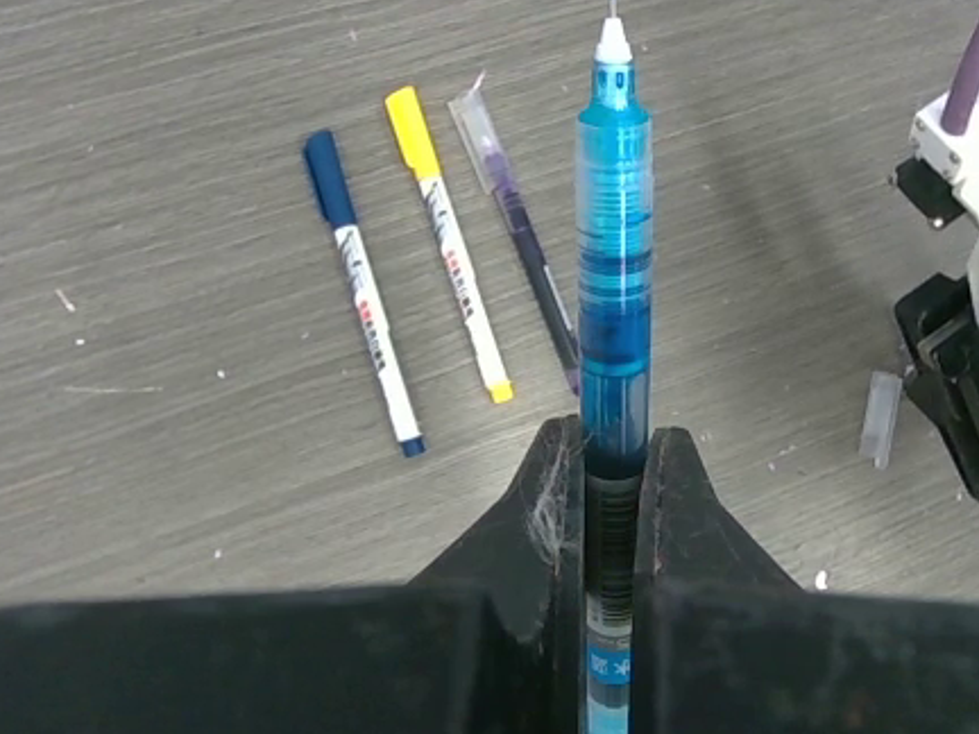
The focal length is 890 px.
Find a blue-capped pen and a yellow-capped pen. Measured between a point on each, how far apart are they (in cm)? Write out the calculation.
Blue-capped pen: pixel (322, 155), depth ≈ 36.9 cm
Yellow-capped pen: pixel (402, 105), depth ≈ 37.5 cm
Offset across the image ≈ 3.9 cm
Depth offset = 37.5 - 36.9 = 0.6 cm
Total distance = √(offset across the image² + depth offset²) = √(3.9² + 0.6²) = 3.9 cm
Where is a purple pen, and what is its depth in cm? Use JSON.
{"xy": [467, 109], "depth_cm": 38.5}
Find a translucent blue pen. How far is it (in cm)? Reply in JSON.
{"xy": [613, 127], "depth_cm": 10.4}
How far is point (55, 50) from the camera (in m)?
0.36
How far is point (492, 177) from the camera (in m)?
0.39
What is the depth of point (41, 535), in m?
0.35
